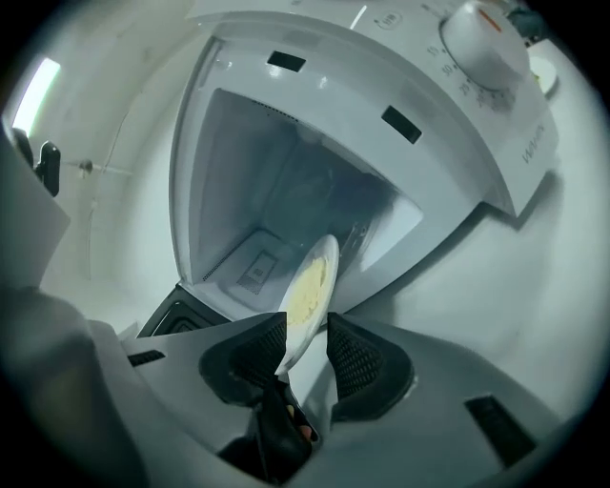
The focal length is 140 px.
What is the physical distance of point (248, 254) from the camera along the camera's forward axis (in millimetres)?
352

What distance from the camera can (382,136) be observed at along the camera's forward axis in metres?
0.066

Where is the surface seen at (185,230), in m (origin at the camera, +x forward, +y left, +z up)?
(0.143, 0.144, 0.017)

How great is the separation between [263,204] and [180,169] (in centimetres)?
27.5

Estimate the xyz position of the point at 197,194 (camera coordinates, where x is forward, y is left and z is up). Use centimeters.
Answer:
(12.4, 11.0, 5.1)

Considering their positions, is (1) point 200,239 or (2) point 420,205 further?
(1) point 200,239

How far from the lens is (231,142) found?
0.121 metres

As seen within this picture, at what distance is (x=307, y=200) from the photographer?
0.358 metres

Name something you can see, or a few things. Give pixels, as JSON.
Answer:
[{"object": "timer dial", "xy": [486, 43]}, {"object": "plate", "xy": [324, 253]}]

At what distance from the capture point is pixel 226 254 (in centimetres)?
29.4

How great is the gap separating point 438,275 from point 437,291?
0.043 ft

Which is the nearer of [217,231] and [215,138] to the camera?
[215,138]

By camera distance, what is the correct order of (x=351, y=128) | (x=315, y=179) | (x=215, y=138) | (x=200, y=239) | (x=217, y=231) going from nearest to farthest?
(x=351, y=128) → (x=215, y=138) → (x=200, y=239) → (x=217, y=231) → (x=315, y=179)

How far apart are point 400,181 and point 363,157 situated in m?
0.028

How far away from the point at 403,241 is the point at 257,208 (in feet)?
1.154

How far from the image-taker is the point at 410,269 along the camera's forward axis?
0.403 ft

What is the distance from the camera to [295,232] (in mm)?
418

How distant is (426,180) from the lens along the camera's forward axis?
0.071 m
